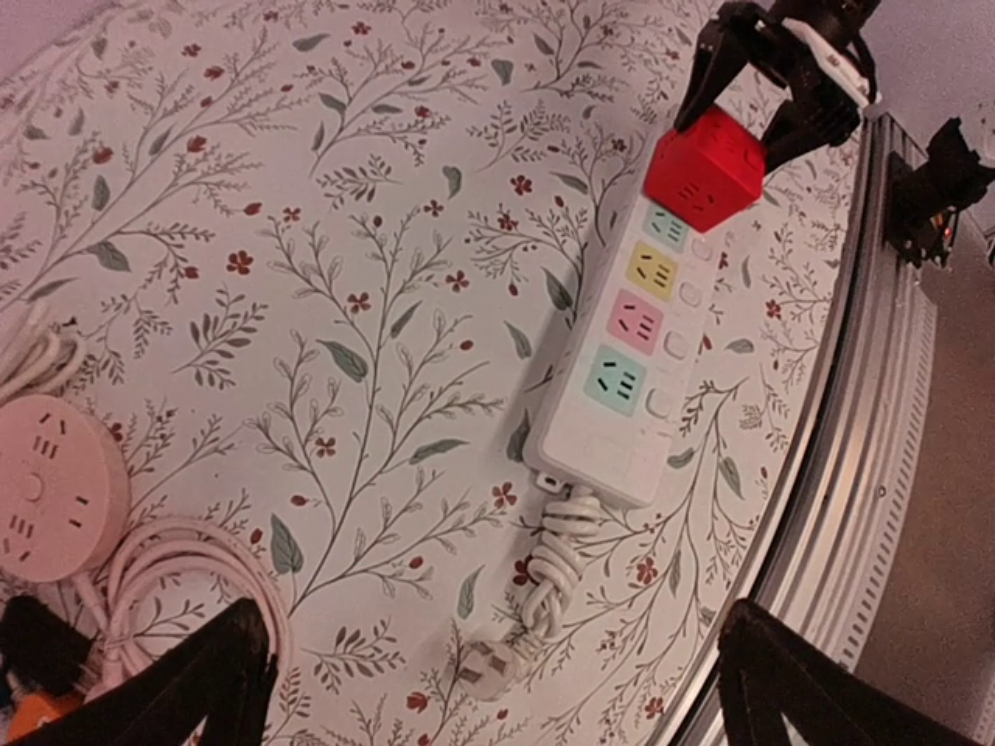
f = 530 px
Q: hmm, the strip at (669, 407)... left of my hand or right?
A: right
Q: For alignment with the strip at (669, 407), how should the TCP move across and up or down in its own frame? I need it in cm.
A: 10.4 centimeters to the right / 6.4 centimeters down
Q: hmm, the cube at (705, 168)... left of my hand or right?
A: right
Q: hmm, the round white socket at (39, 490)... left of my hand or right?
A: left
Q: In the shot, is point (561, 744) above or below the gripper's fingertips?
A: below
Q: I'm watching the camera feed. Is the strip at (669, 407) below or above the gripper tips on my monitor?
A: above
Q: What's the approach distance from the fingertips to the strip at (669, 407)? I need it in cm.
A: 20.4 centimeters
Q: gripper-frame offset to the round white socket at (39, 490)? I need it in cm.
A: 23.4 centimeters to the left / 5.6 centimeters down / 9.1 centimeters forward
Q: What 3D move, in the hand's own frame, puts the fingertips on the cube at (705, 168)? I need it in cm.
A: 13.3 centimeters to the right / 7.3 centimeters up / 26.4 centimeters forward
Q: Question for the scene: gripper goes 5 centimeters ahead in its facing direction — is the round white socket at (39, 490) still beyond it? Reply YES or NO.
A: YES
